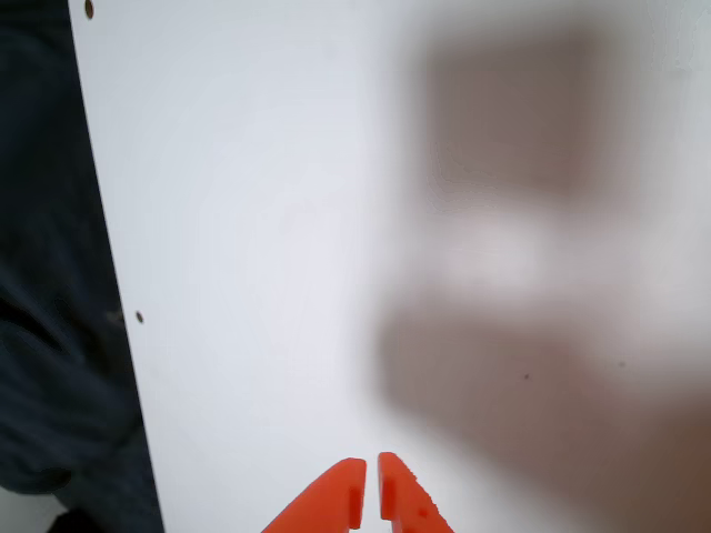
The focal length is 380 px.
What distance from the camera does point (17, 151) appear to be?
28.2 centimetres

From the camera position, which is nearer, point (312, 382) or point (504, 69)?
point (504, 69)

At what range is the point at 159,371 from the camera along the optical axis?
24.7 cm

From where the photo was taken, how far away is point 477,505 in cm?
14.4

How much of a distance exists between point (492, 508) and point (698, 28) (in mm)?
152

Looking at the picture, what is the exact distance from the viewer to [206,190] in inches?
6.61

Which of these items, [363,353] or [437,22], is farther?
[363,353]

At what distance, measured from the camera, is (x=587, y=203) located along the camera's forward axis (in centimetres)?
9.6

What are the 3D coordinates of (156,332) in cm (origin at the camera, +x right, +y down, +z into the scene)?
(-11.9, 3.6, 23.3)

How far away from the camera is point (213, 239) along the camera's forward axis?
176mm

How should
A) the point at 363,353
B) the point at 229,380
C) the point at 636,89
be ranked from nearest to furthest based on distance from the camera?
1. the point at 636,89
2. the point at 363,353
3. the point at 229,380

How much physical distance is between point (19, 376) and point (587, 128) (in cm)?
49.4

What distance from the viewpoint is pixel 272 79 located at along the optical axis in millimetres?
132

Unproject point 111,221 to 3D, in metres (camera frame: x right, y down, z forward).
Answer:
(-0.137, -0.029, 0.220)

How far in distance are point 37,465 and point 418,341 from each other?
23.61 inches

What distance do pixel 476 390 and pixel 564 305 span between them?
0.136ft

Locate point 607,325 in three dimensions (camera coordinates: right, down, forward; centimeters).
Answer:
(6.7, 1.4, 10.2)

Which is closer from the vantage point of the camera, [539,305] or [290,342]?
[539,305]

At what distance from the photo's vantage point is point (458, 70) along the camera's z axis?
10.2cm

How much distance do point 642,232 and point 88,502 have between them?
3.007 feet

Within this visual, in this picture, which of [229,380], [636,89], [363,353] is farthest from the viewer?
[229,380]

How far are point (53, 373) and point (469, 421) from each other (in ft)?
1.34

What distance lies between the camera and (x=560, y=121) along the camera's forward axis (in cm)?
9.3
